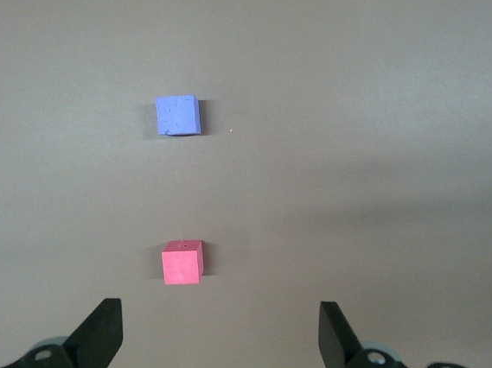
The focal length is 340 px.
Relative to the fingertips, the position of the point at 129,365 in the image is lower.
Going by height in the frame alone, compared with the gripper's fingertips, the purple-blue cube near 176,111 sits higher.
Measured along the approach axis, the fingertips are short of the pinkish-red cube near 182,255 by 39.5 cm.
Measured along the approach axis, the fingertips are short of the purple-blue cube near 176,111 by 38.0 cm.
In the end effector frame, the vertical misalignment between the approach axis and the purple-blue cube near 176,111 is 15.9 cm up.
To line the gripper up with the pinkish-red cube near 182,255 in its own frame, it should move 9.0 cm left and 7.6 cm down.
